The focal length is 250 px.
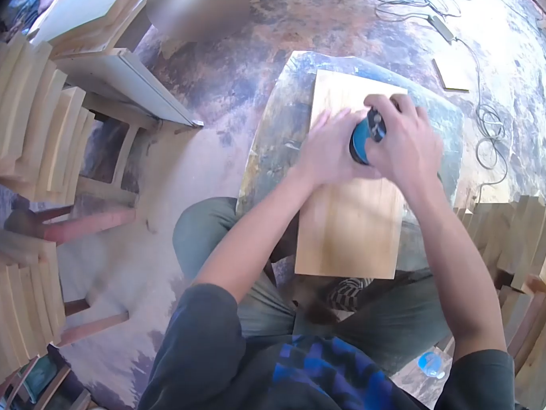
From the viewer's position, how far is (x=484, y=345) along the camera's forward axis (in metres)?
0.181

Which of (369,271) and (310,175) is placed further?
(369,271)

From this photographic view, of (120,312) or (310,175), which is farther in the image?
(120,312)

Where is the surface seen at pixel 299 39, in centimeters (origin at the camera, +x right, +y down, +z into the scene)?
(8.0, -70.5, 86.2)

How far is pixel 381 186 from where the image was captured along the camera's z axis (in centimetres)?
42.6

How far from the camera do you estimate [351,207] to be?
0.427 meters

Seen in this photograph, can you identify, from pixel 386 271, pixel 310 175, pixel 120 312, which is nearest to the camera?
pixel 310 175

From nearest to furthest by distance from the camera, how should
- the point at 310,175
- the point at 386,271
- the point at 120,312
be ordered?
1. the point at 310,175
2. the point at 386,271
3. the point at 120,312

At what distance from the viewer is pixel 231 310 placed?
0.294 meters

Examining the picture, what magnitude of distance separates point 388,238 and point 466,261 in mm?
200

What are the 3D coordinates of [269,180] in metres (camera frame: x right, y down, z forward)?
(-0.008, -0.046, 0.468)

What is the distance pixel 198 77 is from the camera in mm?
880

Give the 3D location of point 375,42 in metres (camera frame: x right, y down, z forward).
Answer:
(0.410, -0.734, 0.840)

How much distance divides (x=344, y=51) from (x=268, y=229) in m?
0.885

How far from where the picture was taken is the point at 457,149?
44.9 centimetres

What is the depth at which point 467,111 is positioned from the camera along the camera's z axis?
2.657ft

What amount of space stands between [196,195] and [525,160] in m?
1.681

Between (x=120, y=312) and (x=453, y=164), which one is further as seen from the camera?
(x=120, y=312)

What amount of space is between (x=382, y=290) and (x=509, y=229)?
0.366m

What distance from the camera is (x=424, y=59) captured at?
32.68 inches

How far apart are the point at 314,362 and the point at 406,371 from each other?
892 mm

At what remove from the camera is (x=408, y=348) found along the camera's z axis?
399mm

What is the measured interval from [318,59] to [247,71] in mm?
475
